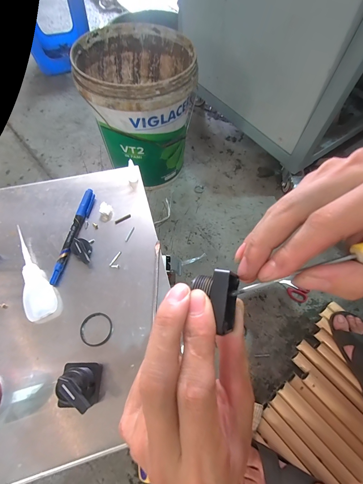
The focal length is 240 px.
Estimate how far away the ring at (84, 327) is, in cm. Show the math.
Edges: (96, 312), (96, 347)
True size across the view ≈ 3.8 cm
Size in pixels = 347 − 312 = 35 px
Distance from the camera = focal length × true size / size in pixels = 240 × 3.8 / 35 = 26.1 cm
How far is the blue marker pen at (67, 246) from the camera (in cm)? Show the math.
Edges: (92, 190), (52, 285)
True size across the view ≈ 13.4 cm
Size in pixels = √((92 − 52)² + (285 − 190)²) = 103 px
Distance from the camera = focal length × true size / size in pixels = 240 × 13.4 / 103 = 31.2 cm
